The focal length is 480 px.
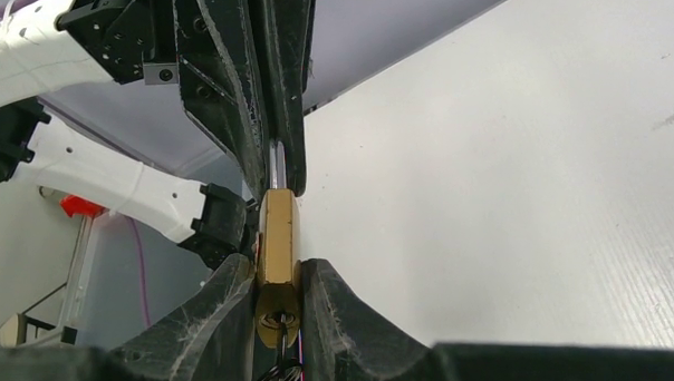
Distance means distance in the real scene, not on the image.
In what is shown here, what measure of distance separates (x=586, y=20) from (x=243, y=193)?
50.6 cm

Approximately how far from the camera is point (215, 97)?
8.18 inches

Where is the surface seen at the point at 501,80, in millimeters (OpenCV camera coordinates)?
(192, -130, 594)

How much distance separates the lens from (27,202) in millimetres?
2399

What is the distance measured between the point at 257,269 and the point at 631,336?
1.273ft

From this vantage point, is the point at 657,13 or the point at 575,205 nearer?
the point at 575,205

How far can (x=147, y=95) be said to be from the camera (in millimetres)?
770

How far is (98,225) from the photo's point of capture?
100.0 cm

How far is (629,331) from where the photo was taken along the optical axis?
0.405m

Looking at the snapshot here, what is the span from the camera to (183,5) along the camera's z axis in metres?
0.188

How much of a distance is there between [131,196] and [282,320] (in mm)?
435

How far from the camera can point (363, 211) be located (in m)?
0.617

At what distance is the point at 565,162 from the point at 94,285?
0.829 m

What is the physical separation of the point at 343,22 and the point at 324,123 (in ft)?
0.483

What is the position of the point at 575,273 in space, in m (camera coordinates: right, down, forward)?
(0.210, 0.074, 0.448)

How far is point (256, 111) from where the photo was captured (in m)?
0.168

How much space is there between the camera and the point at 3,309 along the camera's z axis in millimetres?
2057

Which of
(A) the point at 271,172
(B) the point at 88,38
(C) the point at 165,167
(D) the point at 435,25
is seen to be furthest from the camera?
(C) the point at 165,167

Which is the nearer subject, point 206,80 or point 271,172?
point 271,172

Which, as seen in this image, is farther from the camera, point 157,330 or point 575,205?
point 575,205

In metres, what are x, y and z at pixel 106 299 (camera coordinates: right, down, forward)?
(-0.427, 0.201, 0.844)

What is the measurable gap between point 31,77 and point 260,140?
0.271 metres

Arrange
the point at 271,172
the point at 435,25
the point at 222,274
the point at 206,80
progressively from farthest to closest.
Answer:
the point at 435,25 → the point at 206,80 → the point at 271,172 → the point at 222,274
